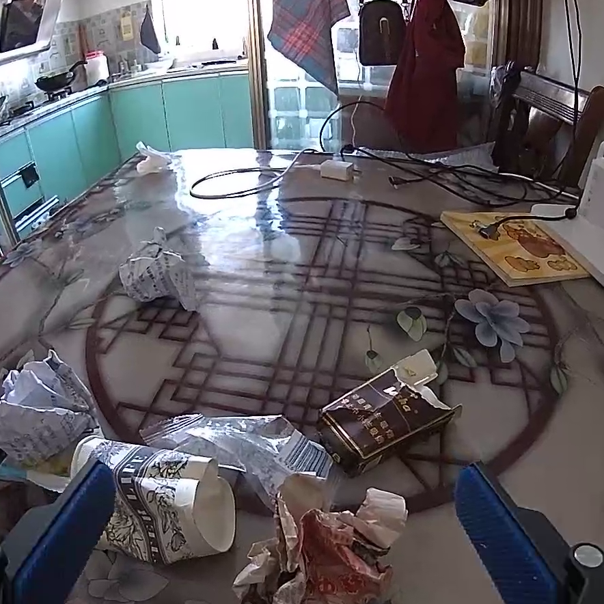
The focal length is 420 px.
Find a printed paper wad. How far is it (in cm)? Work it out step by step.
Pixel: (158, 275)
Edge pixels: (134, 299), (186, 262)
Size in pixels = sqrt((186 - 134)**2 + (299 - 262)**2) = 64 px
True size ~ 5.7 cm
Depth = focal length * true size / size in pixels = 420 * 5.7 / 64 = 37.4 cm
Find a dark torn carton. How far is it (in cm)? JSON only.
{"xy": [380, 422], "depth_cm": 23.5}
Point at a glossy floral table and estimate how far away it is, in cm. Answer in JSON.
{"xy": [284, 272], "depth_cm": 40.5}
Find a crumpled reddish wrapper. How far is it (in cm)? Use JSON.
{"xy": [325, 566], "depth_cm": 16.9}
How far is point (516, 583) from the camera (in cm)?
7.0
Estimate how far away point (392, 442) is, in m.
0.230
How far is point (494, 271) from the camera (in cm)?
40.0
